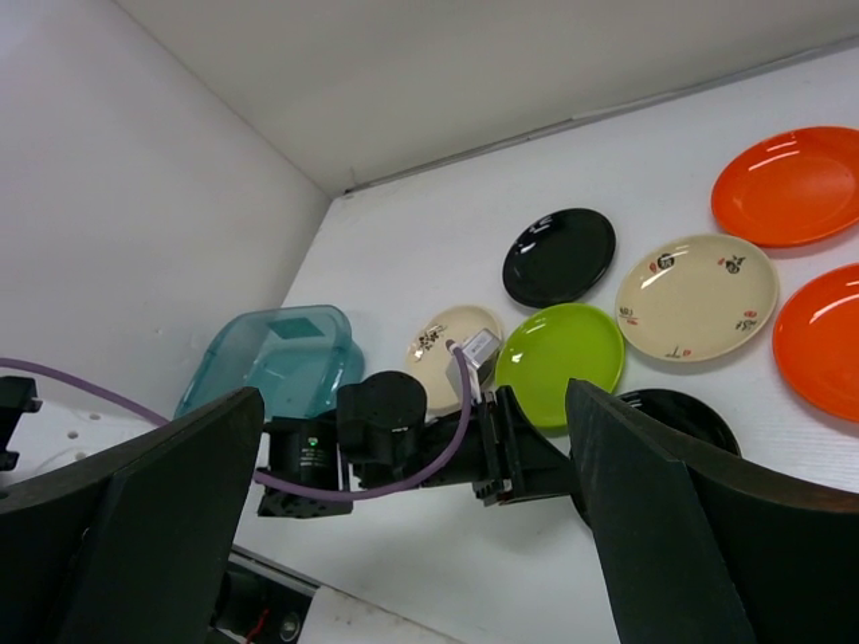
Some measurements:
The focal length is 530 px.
Does the black plate at pixel (561,255) measure over 260 mm across?
Answer: no
Looking at this image, is the black plate at pixel (561,255) placed to the right or the left of the cream plate at pixel (702,294)?
Answer: left
Determine if the orange plate at pixel (788,193) sits right or left of the black plate at pixel (561,255) in the picture.
Answer: right
In the wrist camera's frame, what's the left/right, up/down and forward/back translation from the lime-green plate at pixel (568,341) to the cream plate at pixel (702,294)? Use millimeters.
Answer: right by 121 mm, up by 49 mm and back by 62 mm
Image-space vertical direction needed to move the cream plate at pixel (702,294) onto the orange plate at pixel (788,193): up or down?
Answer: up
